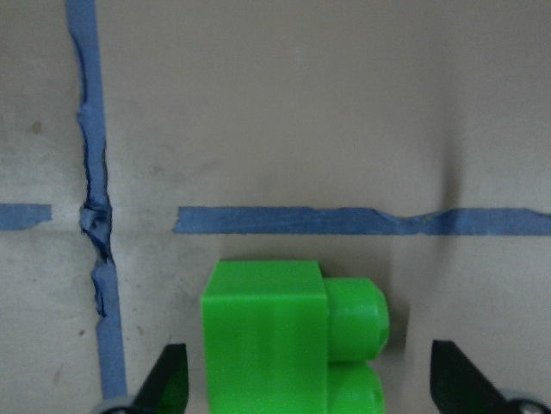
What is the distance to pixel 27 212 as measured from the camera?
0.146 metres

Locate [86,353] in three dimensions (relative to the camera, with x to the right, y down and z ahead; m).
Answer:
(-0.075, 0.058, 0.158)

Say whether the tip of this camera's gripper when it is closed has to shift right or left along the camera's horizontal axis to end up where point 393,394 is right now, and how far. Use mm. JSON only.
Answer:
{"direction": "right", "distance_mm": 34}

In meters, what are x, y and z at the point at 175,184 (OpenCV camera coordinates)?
(-0.037, -0.008, 0.143)

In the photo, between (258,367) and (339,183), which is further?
(339,183)

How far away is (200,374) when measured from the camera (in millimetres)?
158

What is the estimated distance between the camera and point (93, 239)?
14.8 centimetres

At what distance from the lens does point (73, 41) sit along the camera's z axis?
0.134 meters

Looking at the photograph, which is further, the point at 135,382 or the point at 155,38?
the point at 135,382

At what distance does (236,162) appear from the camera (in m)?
0.141

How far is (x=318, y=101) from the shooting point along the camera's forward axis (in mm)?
137

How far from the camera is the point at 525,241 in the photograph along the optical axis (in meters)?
0.145

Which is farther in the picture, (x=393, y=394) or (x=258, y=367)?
(x=393, y=394)

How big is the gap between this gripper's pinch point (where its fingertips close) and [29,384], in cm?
11.3

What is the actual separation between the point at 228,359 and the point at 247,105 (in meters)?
0.082

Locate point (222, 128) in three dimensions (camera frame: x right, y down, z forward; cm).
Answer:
(-1.9, -2.7, 13.9)

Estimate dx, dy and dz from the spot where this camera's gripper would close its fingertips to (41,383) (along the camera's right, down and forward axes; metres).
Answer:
(-0.107, 0.014, 0.001)

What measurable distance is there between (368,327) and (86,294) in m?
0.105

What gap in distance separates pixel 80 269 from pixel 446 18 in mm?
156

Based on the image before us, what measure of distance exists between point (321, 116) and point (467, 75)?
51 mm

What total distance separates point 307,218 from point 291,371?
5.2 centimetres

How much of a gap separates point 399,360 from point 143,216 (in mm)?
112

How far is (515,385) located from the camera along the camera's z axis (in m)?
0.157

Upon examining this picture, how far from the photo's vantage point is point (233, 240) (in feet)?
0.482
